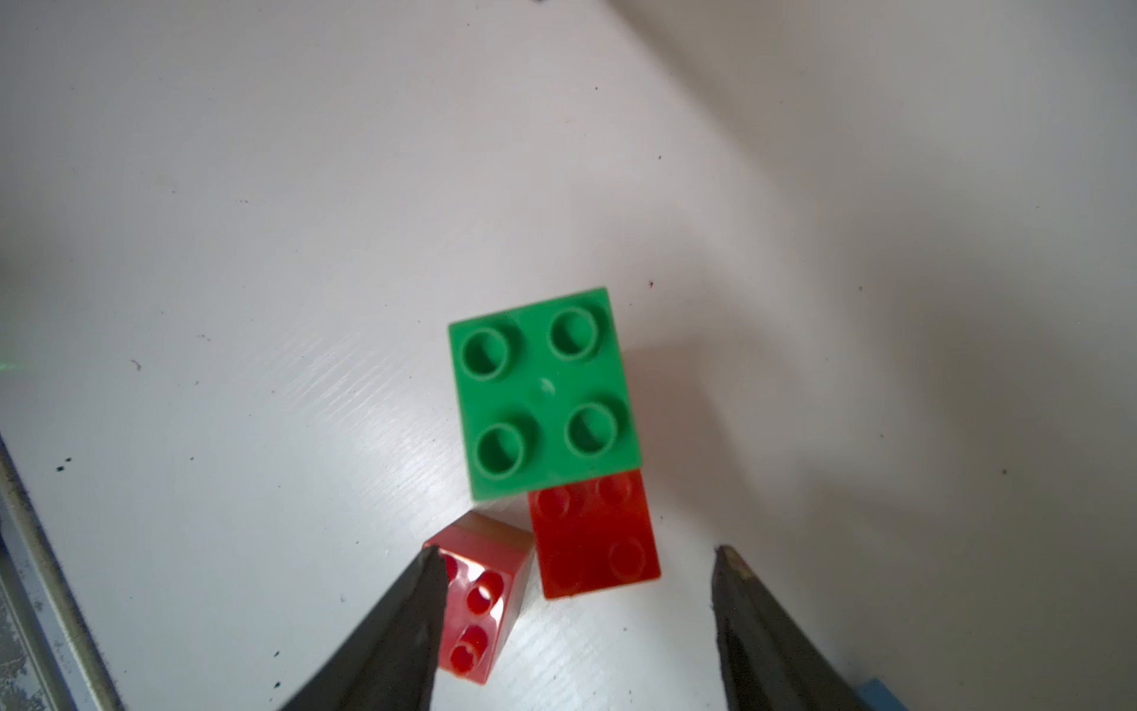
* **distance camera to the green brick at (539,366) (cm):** 7.7
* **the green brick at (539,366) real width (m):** 0.032
